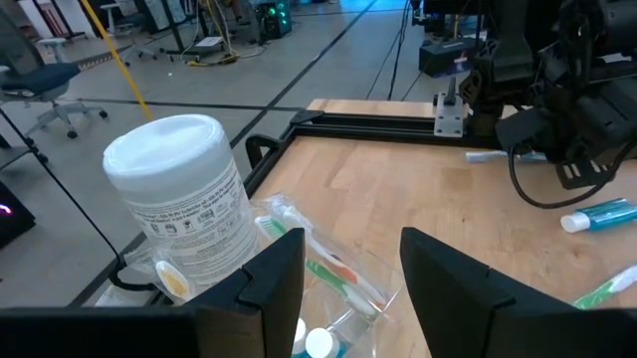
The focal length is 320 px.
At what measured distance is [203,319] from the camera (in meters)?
0.037

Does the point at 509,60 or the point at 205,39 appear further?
the point at 205,39

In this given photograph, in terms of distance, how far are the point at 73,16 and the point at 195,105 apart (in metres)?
3.221

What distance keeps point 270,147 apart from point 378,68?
2820mm

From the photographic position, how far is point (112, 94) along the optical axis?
3.482 m

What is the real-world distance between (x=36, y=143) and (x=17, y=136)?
0.174m

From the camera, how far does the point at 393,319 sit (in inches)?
13.67

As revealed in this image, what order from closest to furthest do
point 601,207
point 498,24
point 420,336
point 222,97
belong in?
point 420,336 < point 601,207 < point 498,24 < point 222,97

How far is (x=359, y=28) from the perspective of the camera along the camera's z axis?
4351mm

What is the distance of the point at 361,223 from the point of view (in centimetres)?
46.6

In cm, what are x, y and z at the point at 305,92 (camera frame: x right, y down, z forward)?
(-14.6, -80.7, 291.7)

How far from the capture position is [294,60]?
143.66 inches

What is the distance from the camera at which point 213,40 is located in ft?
13.713

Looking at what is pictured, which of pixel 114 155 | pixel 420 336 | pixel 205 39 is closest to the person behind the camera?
pixel 114 155

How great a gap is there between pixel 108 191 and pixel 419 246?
2.462 meters

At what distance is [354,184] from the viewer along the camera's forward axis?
53.6 cm

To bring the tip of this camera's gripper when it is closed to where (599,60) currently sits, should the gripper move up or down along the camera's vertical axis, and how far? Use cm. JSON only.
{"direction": "up", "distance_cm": 14.5}

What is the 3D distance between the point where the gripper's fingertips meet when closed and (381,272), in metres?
0.308

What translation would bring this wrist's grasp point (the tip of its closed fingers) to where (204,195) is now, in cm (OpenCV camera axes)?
(-11.1, -0.8, 16.9)

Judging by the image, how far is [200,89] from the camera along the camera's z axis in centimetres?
330.7

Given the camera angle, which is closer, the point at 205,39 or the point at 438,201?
the point at 438,201

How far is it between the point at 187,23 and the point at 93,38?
1456mm

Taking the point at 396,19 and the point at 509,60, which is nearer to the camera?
the point at 509,60

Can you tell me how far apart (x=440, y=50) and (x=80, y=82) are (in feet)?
13.829

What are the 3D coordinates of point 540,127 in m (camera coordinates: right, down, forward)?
(0.298, -0.074, 0.433)

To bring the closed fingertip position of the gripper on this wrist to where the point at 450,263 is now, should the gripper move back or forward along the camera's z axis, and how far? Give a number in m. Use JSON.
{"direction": "back", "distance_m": 0.032}

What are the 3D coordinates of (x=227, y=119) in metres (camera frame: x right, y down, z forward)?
(-0.779, -0.518, 2.676)
